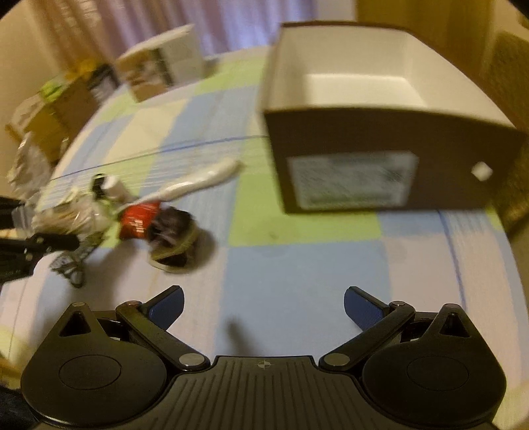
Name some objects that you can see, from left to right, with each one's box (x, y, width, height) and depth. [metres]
red snack packet: [119, 201, 42, 39]; 0.247 m
dark purple bundle: [146, 207, 46, 42]; 0.214 m
open cardboard box: [262, 22, 265, 190]; 0.145 m

